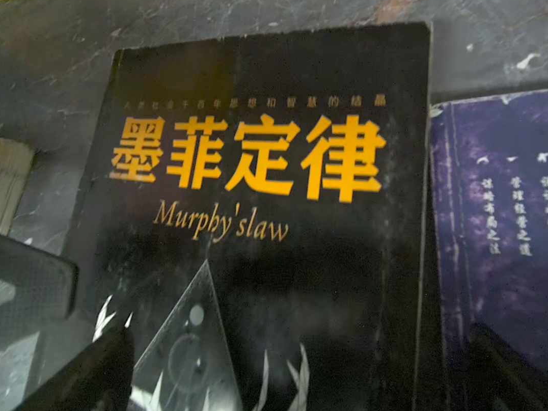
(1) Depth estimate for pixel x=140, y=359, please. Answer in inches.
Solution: approx. 5.5 inches
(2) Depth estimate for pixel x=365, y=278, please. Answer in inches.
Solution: approx. 4.4 inches
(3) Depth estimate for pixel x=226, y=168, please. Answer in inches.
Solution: approx. 5.4 inches
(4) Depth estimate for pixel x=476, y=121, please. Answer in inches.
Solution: approx. 4.4 inches
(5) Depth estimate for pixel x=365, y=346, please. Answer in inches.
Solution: approx. 4.3 inches
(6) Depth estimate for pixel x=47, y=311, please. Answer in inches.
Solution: approx. 4.5 inches
